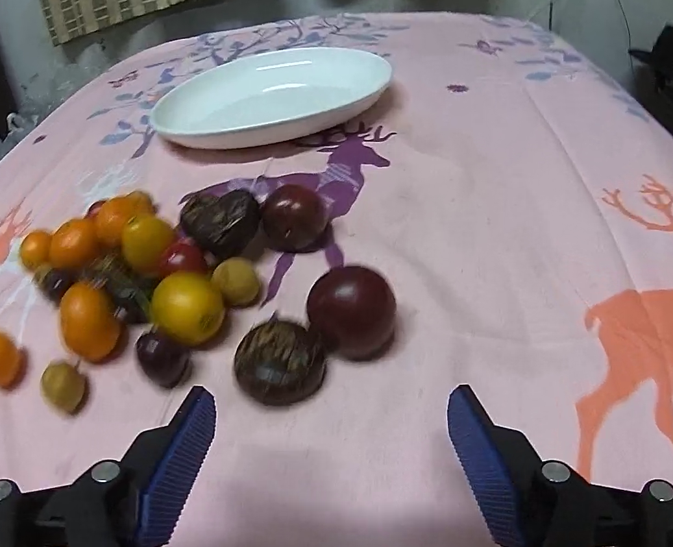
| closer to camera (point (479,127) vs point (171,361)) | Point (171,361). |
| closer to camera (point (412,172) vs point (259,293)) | Point (259,293). |
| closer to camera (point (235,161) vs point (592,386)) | Point (592,386). |
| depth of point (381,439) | 15 cm. |
